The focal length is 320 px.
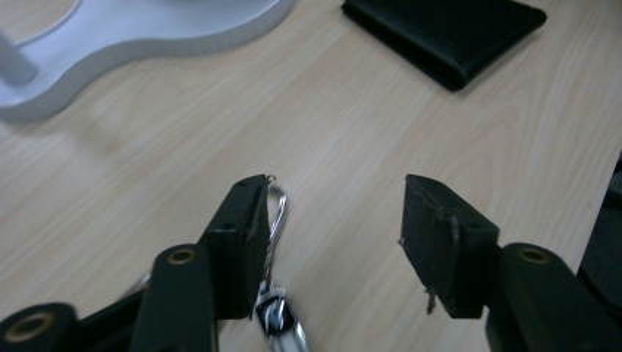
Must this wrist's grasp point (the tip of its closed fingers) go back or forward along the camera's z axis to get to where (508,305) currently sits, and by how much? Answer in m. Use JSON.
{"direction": "back", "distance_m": 0.051}

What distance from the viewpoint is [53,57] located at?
20.6 centimetres

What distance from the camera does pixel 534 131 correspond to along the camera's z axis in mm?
195

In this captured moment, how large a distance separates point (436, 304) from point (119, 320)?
13.1 cm

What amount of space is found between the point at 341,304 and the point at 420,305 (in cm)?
3.7

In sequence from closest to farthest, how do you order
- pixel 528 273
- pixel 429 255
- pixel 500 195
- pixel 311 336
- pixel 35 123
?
pixel 528 273 < pixel 429 255 < pixel 311 336 < pixel 500 195 < pixel 35 123

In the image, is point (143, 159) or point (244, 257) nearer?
point (244, 257)

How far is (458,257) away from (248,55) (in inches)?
8.04

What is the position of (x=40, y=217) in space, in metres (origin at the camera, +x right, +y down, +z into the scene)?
(-0.143, 0.022, 0.166)

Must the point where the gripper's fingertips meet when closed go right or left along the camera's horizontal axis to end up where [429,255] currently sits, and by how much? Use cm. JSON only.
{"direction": "right", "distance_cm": 2.1}

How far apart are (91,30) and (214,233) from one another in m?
0.23

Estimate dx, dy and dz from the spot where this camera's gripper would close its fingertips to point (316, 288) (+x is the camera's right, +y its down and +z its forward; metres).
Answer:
(-0.007, 0.045, 0.037)

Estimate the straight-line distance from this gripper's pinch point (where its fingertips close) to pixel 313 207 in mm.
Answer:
58

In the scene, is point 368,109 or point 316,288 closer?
point 316,288

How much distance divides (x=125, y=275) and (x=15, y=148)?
0.11 metres

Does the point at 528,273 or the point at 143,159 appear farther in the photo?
the point at 143,159

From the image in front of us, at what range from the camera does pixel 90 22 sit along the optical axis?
0.22 meters

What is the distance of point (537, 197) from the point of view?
17.4 cm

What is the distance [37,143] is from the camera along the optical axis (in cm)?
19.0

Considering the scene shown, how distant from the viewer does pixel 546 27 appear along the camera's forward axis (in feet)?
0.80

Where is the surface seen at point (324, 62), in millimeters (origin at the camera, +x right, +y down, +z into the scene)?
(10, -80, 224)

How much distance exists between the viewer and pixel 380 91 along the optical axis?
0.21m

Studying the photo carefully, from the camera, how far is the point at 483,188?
0.18 metres

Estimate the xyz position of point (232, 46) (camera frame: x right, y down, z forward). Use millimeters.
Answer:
(-56, -93, 227)

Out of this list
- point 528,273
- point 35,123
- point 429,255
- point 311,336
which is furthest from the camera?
point 35,123

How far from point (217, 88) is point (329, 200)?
10.8cm

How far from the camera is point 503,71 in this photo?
8.70 inches
